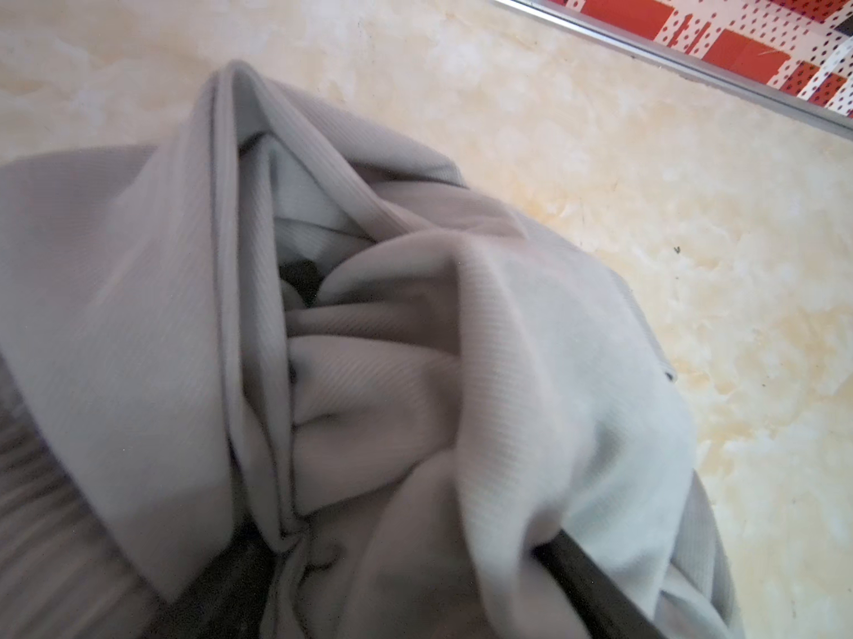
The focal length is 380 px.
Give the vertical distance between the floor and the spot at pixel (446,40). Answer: about 0.0 centimeters
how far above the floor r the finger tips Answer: about 5.6 centimeters
